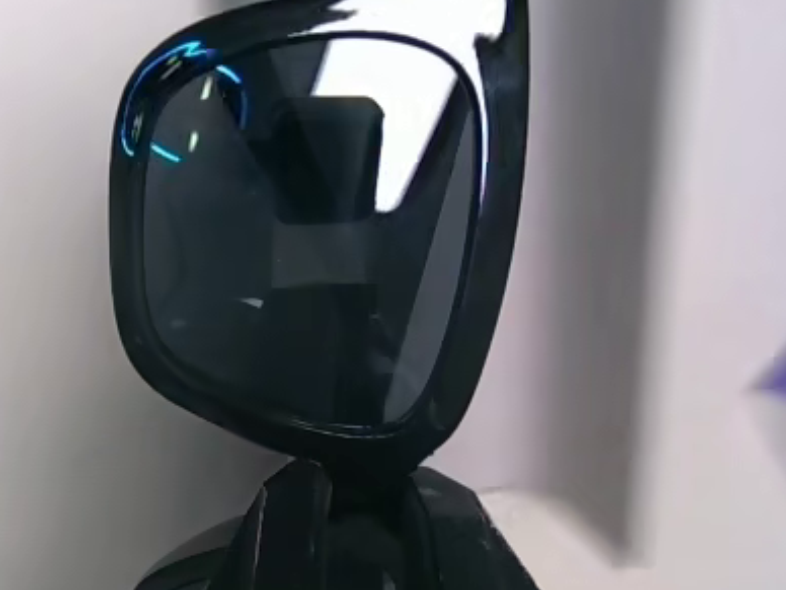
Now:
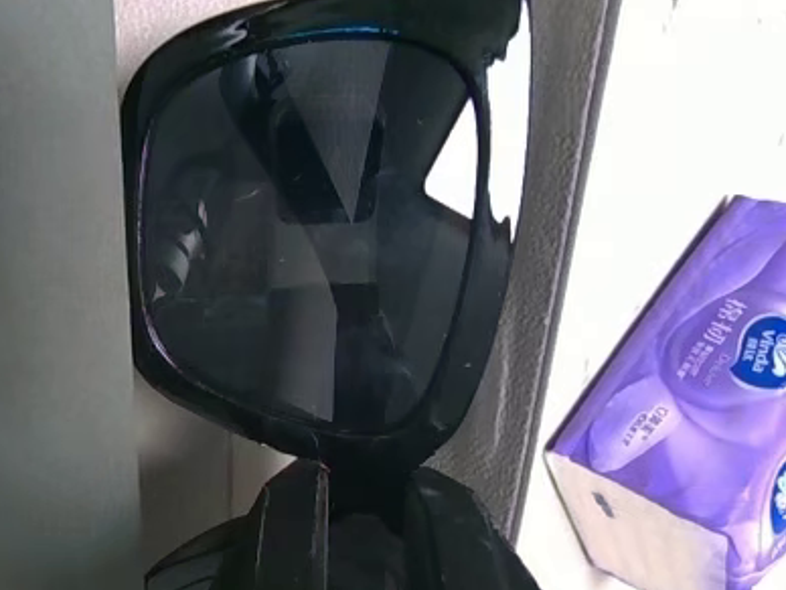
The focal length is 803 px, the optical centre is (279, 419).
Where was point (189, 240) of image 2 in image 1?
moved
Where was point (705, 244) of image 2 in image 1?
out of view
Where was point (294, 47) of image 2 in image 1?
moved
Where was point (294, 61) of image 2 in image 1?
moved
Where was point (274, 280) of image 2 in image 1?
moved
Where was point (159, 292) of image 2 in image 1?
moved
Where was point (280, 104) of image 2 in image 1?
moved
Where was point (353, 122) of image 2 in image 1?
moved
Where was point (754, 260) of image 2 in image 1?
out of view
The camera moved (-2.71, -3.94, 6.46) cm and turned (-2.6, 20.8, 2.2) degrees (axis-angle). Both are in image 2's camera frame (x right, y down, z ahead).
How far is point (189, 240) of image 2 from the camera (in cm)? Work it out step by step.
Match in image 1: it moved, so can't triangulate
Depth: about 10.8 cm
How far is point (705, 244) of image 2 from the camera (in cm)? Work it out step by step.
Match in image 1: out of view, so can't triangulate
Depth: about 26.9 cm
